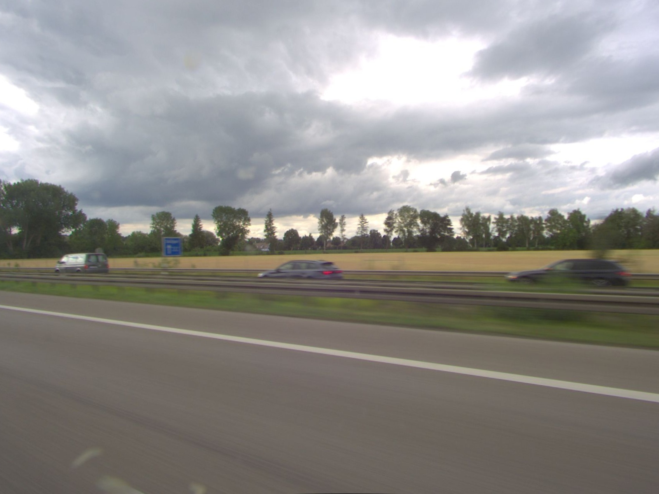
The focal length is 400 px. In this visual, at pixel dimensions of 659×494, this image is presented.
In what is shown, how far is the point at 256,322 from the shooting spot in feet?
31.6

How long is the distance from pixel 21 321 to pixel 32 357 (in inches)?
188

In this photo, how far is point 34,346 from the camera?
7.29m

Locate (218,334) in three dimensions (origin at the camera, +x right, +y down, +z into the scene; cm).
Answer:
(-224, 169, 820)

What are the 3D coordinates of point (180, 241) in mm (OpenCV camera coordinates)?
(-14907, -577, 41109)

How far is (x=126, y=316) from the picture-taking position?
1087 cm

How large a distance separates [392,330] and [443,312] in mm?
4950

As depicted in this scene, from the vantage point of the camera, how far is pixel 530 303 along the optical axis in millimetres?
8013

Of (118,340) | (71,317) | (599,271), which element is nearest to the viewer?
(118,340)

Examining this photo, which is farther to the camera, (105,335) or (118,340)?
(105,335)

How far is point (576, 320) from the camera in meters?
10.5

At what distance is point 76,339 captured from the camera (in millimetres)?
7731

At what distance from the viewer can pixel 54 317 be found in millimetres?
10834

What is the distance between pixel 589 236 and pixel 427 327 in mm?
19613

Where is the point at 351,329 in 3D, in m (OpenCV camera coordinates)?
(0.47, 1.69, 8.60)

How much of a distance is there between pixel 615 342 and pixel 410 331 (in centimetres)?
360

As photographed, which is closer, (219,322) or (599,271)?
(219,322)

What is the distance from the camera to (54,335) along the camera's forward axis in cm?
825

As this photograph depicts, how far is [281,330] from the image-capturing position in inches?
339

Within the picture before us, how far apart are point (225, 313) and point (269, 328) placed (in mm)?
3032

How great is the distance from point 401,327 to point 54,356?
6.29m

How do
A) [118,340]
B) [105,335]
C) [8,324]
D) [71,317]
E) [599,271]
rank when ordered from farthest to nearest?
[599,271]
[71,317]
[8,324]
[105,335]
[118,340]

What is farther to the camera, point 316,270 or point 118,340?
point 316,270
